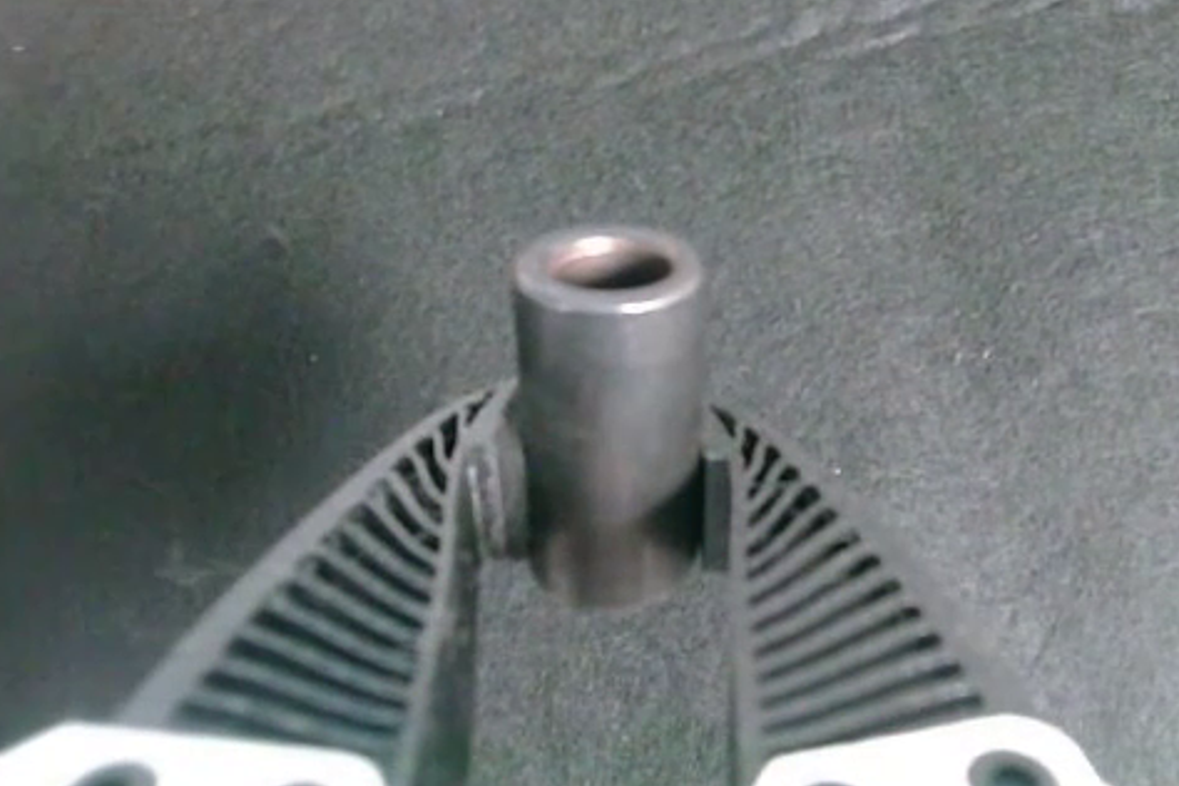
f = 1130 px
Prompt: How big is the dark sleeve located at (610, 371) along its longest side in inches?
Response: 1.7 inches.

Prompt: The dark sleeve located at (610, 371) — how wide is it in reality in inches?
Response: 0.8 inches.

Prompt: If I'm looking through this camera, how far away is the dark sleeve located at (610, 371) in inches?
Response: 4.5 inches.

